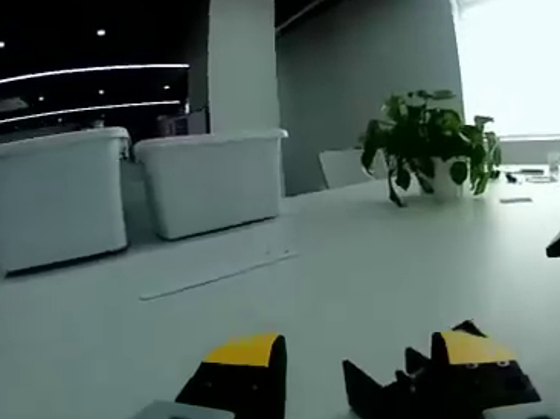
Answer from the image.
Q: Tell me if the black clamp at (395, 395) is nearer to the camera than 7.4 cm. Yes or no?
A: No
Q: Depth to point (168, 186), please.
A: Around 73.6 cm
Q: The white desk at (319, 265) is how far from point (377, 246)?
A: Around 12.7 cm
